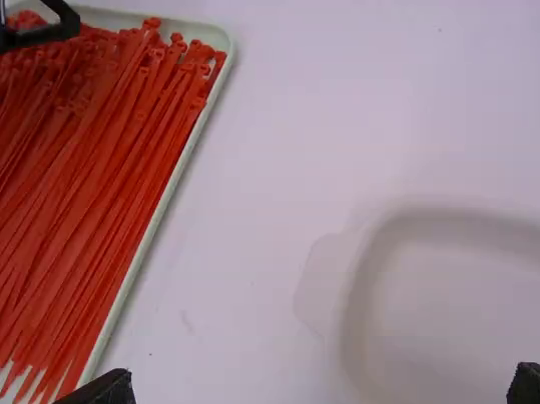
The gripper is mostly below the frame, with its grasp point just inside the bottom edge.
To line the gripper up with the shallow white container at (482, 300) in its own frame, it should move 4.1 inches right and 2.8 inches down.
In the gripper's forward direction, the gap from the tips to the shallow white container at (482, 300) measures 5.7 inches.
